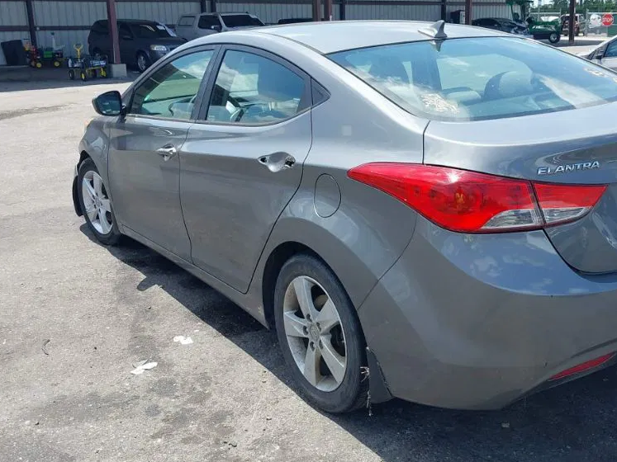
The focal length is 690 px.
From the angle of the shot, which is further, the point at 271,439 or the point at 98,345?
the point at 98,345

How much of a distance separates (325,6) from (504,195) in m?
22.9

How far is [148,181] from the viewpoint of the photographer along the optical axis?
418cm

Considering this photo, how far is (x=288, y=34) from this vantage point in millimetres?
3377

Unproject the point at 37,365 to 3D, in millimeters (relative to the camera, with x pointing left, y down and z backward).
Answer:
(1353, 673, -3595)

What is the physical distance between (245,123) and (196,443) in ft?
4.80

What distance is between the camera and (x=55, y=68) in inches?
976

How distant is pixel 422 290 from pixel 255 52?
1655 millimetres

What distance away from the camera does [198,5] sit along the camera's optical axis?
98.4 ft

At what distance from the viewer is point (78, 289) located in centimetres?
457

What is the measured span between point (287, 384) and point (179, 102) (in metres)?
1.75

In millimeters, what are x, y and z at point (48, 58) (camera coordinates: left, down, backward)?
(9186, -6117, -24737)

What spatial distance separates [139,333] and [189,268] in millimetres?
442

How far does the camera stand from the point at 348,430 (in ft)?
9.40

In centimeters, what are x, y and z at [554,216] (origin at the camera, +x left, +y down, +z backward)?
(-81, -5, -221)

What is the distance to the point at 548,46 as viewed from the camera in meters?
3.66

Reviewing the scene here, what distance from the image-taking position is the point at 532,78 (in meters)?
3.02

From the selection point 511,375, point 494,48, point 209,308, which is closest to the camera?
point 511,375

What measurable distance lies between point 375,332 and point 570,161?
0.92 meters

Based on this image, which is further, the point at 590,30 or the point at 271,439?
the point at 590,30

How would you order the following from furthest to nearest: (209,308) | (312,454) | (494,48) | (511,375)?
(209,308) > (494,48) > (312,454) > (511,375)

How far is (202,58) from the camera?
3.84 m

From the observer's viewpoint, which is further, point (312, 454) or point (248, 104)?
point (248, 104)
